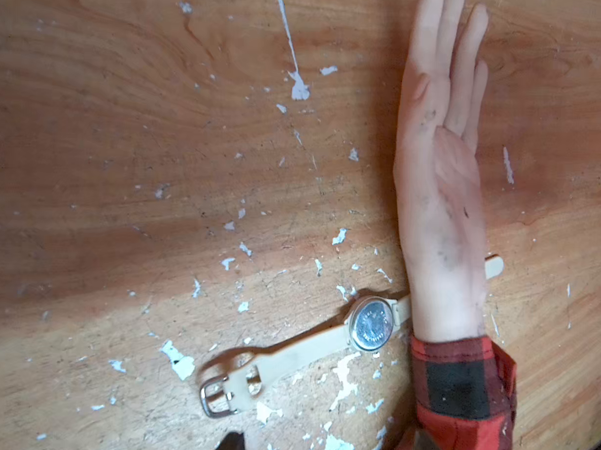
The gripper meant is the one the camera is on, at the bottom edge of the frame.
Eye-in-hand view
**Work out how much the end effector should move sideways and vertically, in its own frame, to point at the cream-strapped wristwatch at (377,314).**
3.1 cm right, then 2.9 cm down

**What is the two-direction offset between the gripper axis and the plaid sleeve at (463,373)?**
7.9 cm right, then 5.3 cm down

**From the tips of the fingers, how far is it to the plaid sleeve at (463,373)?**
12.5 cm

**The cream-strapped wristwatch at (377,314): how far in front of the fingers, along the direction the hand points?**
10.2 cm

